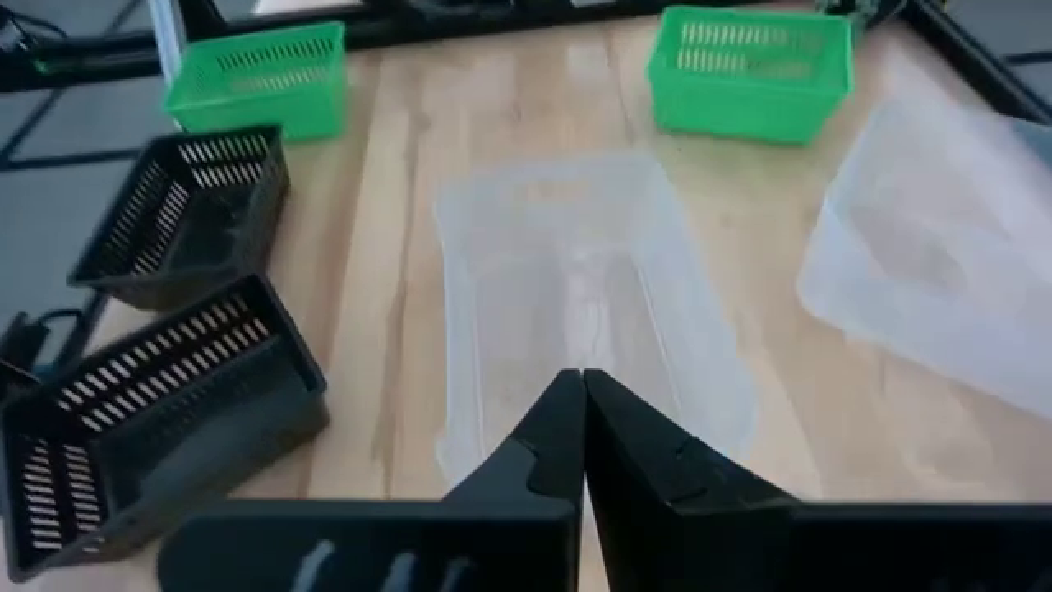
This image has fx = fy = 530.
the black basket at (184, 235) width estimate (cm) = 12
the black basket at (184, 235) camera range (cm) = 42
